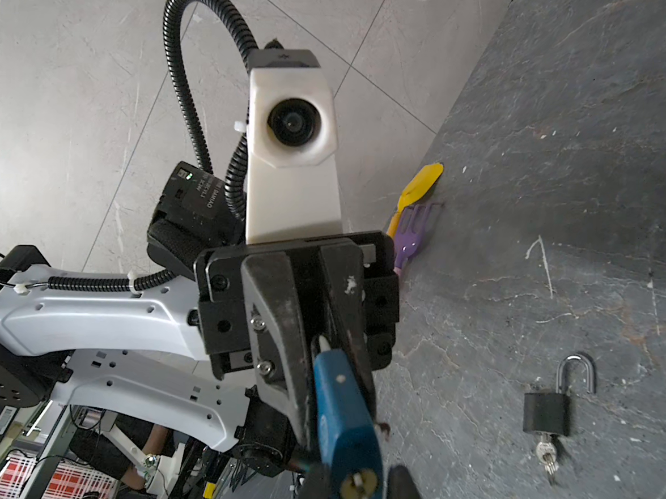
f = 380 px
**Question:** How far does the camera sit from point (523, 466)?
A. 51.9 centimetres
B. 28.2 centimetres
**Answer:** B

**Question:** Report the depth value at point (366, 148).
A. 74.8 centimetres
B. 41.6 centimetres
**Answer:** A

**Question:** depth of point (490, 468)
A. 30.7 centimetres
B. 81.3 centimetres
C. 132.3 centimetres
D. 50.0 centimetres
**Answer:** A

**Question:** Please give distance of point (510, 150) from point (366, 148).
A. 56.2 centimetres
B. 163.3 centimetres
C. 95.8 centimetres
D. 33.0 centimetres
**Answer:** D

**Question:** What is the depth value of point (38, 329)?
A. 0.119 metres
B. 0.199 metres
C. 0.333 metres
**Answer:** C

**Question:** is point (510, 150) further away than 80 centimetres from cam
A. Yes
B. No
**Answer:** B

